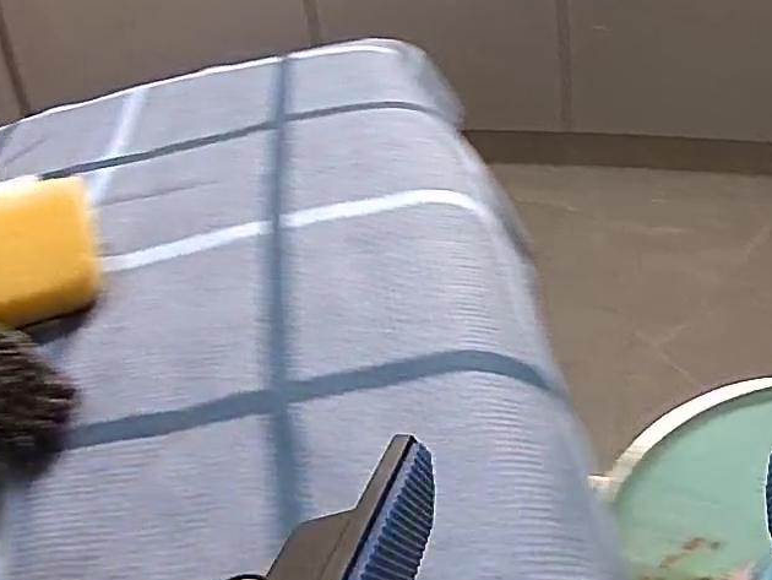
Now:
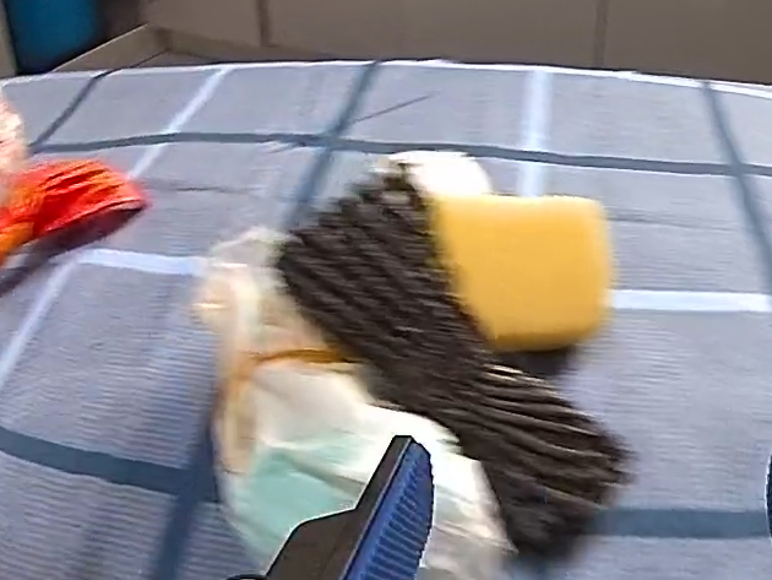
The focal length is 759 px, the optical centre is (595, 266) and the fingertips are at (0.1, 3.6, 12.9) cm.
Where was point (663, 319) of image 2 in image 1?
[169, 265]
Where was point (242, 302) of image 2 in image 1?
out of view
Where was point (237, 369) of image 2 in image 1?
out of view
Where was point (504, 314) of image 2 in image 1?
[3, 285]
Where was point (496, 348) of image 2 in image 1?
out of view
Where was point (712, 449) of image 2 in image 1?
[174, 361]
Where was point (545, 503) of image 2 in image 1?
[11, 431]
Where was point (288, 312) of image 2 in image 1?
out of view
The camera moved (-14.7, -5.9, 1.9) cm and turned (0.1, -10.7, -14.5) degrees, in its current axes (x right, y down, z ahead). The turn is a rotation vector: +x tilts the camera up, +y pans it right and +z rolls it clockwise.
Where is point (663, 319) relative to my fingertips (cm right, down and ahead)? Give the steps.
Match in image 1: (169, 265)
Lens distortion: too large to triangulate
Estimated depth ≈ 29.5 cm
Right of the camera = (x - centre x) * depth / focal length = (663 - 595) * 29.5 / 759 = 2.6 cm
Down from the camera = (y - centre y) * depth / focal length = (319 - 266) * 29.5 / 759 = 2.1 cm
From the fingertips = (right, down, depth) - fingertips = (2.6, 2.1, 29.5) - (0.1, 3.6, 12.9) = (2.5, -1.5, 16.6) cm
Would closing now pinch that exact spot? no
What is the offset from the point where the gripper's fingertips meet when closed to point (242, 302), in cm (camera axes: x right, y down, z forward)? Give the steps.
Match in image 1: out of view, so can't triangulate
Estimated depth ≈ 22.2 cm
Right of the camera ≈ -11.2 cm
Down from the camera ≈ 1.1 cm
From the fingertips = (right, down, depth) - fingertips = (-11.2, 1.1, 22.2) - (0.1, 3.6, 12.9) = (-11.3, -2.5, 9.3) cm
Would closing now pinch that exact spot? no
